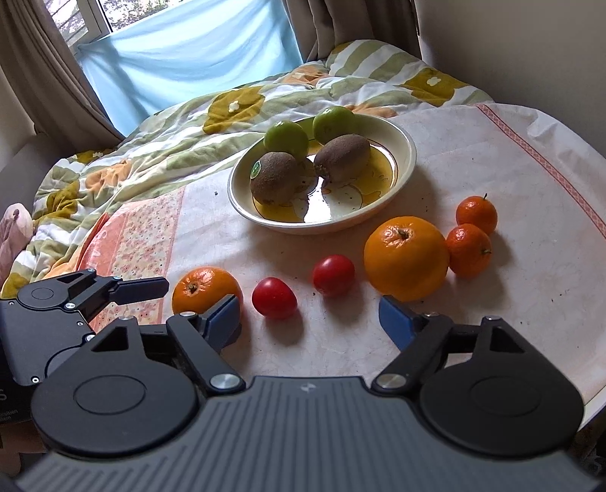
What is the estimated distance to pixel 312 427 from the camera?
0.040 m

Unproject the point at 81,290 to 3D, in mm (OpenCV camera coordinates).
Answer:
(-169, 43, 160)

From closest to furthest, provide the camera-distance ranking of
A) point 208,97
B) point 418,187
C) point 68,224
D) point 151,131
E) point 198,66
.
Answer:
point 418,187 → point 68,224 → point 208,97 → point 151,131 → point 198,66

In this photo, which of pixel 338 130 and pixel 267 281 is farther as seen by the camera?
pixel 338 130

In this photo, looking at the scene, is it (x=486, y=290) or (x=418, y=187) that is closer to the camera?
(x=486, y=290)

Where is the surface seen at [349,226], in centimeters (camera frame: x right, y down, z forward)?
(3.8, -0.6, 24.2)

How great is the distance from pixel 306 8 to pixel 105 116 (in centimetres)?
121.0

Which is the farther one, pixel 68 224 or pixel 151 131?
pixel 151 131

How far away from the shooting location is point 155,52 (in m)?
1.130

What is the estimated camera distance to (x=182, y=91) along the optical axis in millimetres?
1321

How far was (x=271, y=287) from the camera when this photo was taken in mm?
207

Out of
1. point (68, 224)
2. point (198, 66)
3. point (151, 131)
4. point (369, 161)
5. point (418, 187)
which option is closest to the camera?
point (418, 187)

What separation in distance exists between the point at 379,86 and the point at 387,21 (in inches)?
26.51

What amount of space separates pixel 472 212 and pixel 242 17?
1504mm

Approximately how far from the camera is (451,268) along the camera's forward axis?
0.622ft

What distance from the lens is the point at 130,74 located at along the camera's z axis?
3.840 feet

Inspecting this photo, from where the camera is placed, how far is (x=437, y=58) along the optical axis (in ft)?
3.469

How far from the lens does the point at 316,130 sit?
1.039ft

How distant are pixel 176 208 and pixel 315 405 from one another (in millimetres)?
365

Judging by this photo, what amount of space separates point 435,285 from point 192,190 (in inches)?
13.07

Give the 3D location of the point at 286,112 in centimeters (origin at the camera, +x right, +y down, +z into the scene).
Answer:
(-6.0, -36.5, 80.3)

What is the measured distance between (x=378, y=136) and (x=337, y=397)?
0.318 metres

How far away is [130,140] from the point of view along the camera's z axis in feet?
3.864
